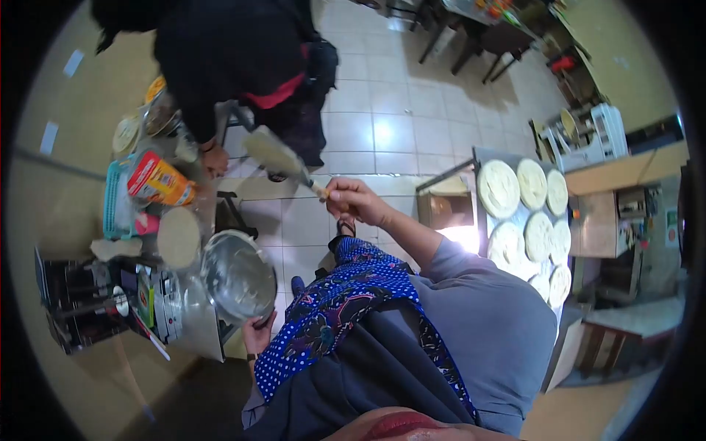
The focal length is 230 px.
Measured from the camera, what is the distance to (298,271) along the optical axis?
53.81 inches

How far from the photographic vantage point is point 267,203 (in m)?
1.410

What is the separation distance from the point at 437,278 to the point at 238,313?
54.6 cm

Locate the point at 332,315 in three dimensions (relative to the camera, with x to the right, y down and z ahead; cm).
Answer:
(-2.3, 11.2, 24.0)

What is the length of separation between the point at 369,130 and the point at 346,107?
0.838ft

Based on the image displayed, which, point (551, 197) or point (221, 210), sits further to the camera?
point (221, 210)

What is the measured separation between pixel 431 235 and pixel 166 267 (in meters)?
0.840

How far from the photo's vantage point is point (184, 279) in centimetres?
60.4

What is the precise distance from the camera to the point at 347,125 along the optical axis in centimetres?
149.4

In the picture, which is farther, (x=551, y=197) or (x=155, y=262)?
(x=551, y=197)

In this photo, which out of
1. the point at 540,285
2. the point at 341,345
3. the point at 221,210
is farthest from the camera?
the point at 221,210

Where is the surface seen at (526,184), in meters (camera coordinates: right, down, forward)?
(0.677, -0.128, 0.677)

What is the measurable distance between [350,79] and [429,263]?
5.504ft

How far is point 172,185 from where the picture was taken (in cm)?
50.2

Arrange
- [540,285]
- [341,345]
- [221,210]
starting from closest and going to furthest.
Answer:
[341,345]
[540,285]
[221,210]

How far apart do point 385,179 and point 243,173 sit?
0.963m

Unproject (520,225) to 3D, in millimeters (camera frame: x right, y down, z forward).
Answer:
(637, 29, 683)

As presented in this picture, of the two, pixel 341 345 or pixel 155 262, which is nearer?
pixel 341 345

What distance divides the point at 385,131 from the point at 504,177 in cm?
102.6

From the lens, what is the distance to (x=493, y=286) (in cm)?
19.4

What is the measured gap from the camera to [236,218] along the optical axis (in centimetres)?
129.3

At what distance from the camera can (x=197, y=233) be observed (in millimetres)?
599

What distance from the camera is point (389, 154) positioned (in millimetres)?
1487
